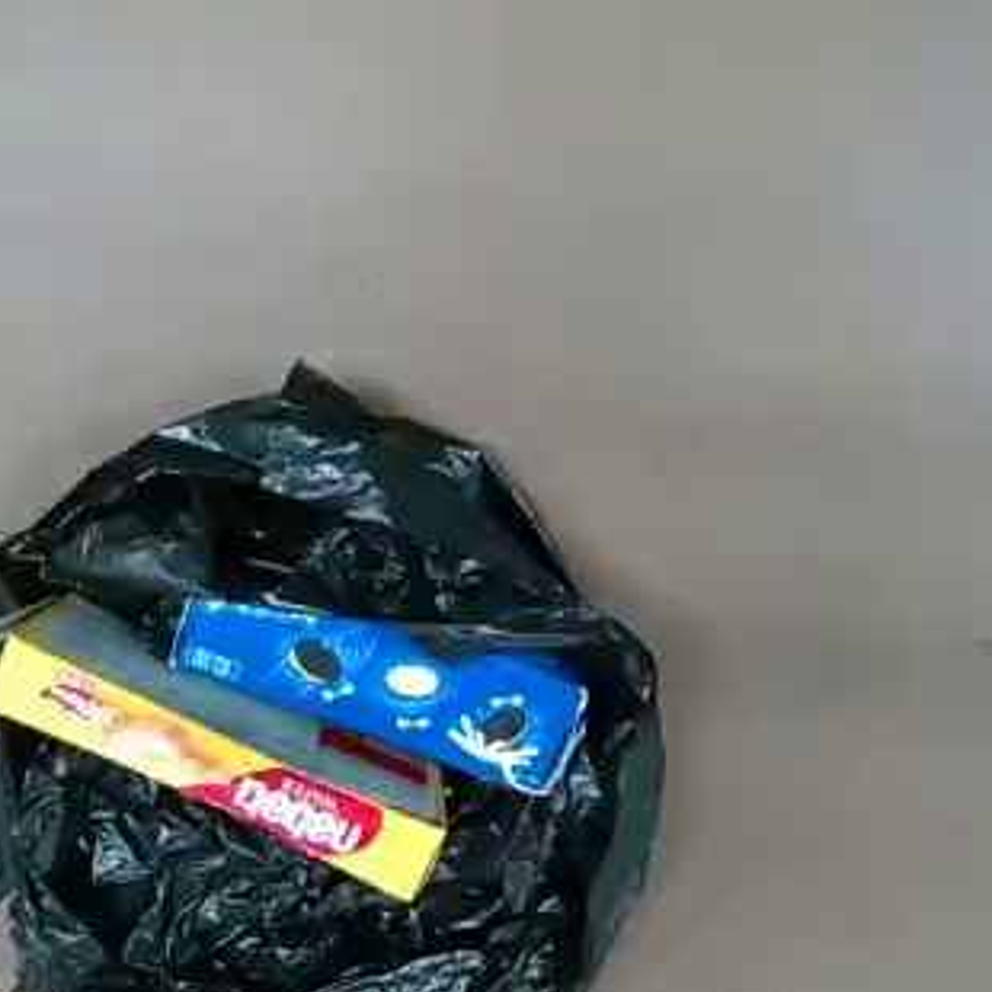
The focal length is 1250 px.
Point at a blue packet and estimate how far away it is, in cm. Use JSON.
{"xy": [497, 715], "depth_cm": 53.7}
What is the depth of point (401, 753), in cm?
56.3
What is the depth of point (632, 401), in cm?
56.0
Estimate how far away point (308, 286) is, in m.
0.549
